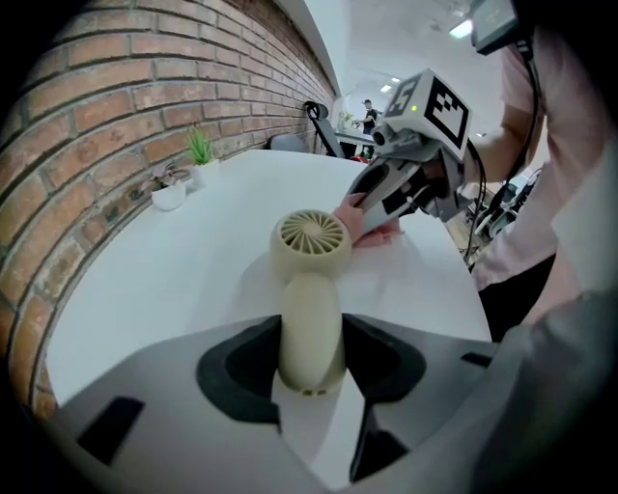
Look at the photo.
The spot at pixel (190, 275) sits 12.6 centimetres from the camera.
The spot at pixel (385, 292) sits 13.5 centimetres from the camera.
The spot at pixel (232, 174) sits 30.5 centimetres from the camera.
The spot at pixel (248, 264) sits 14.5 centimetres from the camera.
